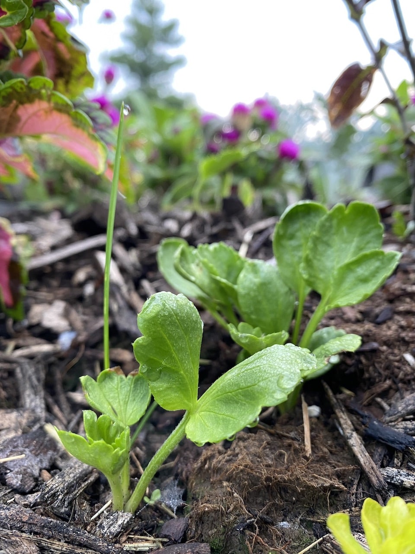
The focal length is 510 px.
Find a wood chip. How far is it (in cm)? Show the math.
Position in the image: (355, 443)
Endpoints: (322, 381), (382, 491)
Span in the image = sqrt((382 - 322)^2 + (491 - 381)^2) = 125 px
Real span ≈ 3.5 cm
Depth = focal length * real span / span in the image = 510 * 3.5 / 125 = 14.3 cm
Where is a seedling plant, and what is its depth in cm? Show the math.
Position in the image: (290, 281)
Endpoints: (173, 286), (398, 256)
Span in the image = sqrt((398 - 173)^2 + (286 - 256)^2) = 227 px
Real span ≈ 7.2 cm
Depth = focal length * real span / span in the image = 510 * 7.2 / 227 = 16.2 cm
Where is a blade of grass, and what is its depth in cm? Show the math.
Position in the image: (110, 237)
Endpoints: (103, 368), (121, 104)
Span in the image = sqrt((121 - 103)^2 + (368 - 104)^2) = 265 px
Real span ≈ 7.2 cm
Depth = focal length * real span / span in the image = 510 * 7.2 / 265 = 13.9 cm
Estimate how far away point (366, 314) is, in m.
0.190
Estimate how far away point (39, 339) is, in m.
0.212
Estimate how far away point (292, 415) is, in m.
0.157
